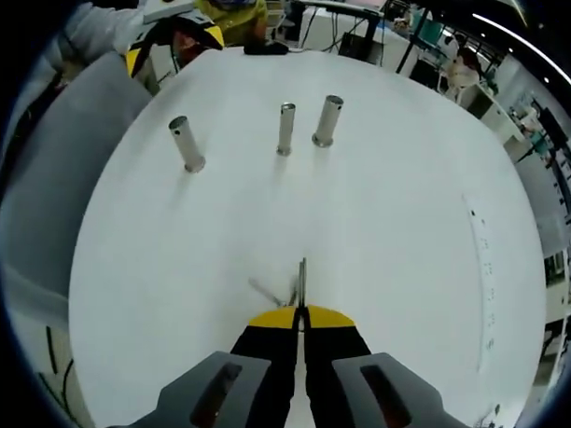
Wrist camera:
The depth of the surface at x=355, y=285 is 6.4 in.
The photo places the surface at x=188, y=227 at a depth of 6.8 in.
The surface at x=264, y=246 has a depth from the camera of 6.8 in.
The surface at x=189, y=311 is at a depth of 5.6 in.
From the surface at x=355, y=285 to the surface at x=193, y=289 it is 5.6 in.
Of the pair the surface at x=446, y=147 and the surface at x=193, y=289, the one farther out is the surface at x=446, y=147.
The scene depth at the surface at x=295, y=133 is 9.3 in.
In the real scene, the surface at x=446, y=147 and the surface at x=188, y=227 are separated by 17.5 in, point to point.
